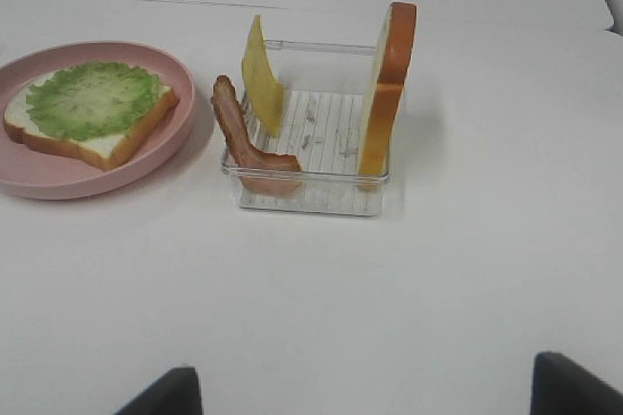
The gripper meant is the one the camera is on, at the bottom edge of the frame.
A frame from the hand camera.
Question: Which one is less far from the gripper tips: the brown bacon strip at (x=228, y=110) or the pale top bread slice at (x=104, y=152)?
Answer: brown bacon strip

